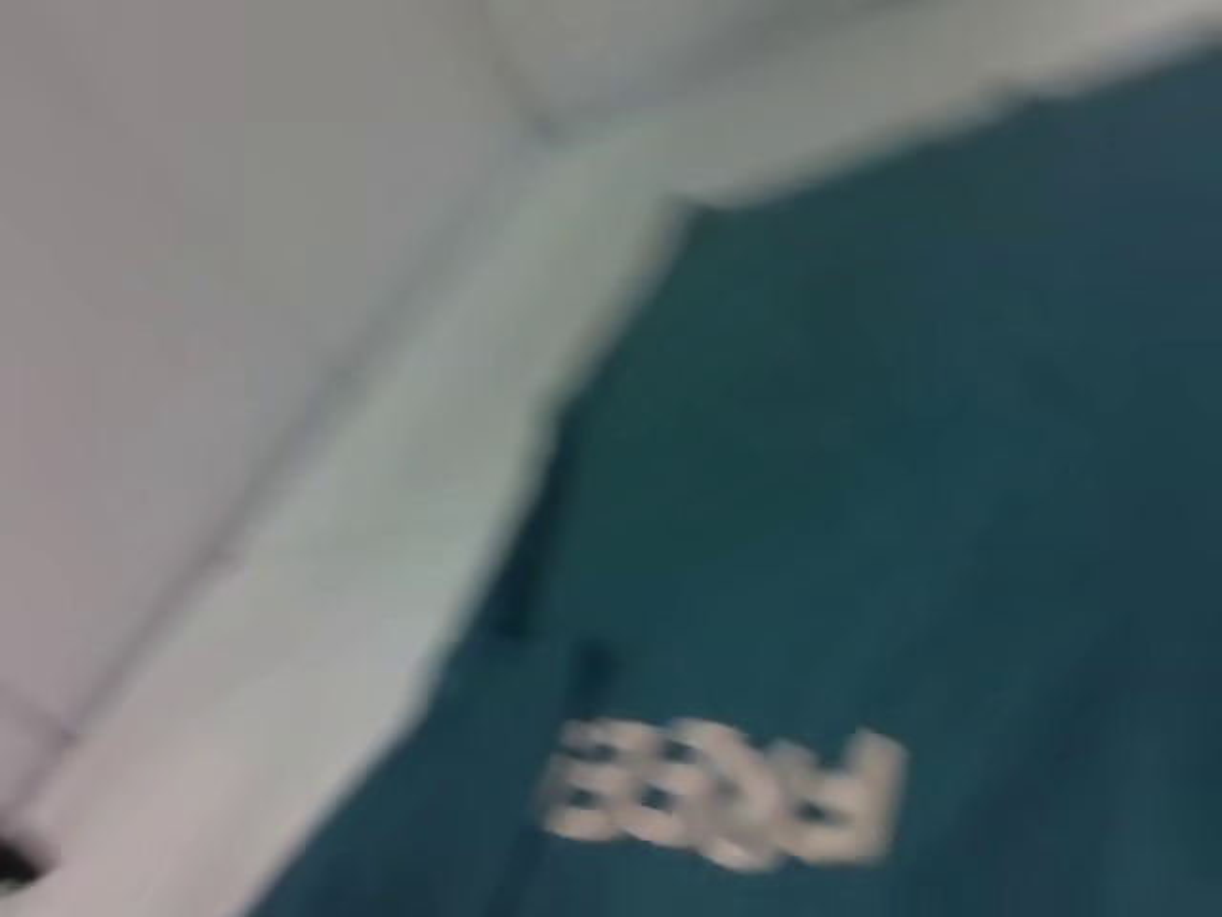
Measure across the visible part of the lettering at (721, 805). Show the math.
True span ≈ 5.5 cm
Edge pixels: (717, 864), (727, 725)
Span in pixels = sqrt((727 - 717)^2 + (864 - 725)^2) = 139 px
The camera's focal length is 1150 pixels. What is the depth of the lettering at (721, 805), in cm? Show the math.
Depth = focal length * true span / span in pixels = 1150 * 5.5 / 139 = 45.5 cm
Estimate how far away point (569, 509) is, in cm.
63.9
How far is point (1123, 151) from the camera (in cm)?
55.3
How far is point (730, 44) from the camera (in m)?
1.019
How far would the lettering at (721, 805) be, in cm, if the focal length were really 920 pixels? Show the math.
Depth = focal length * true span / span in pixels = 920 * 5.5 / 139 = 36.4 cm
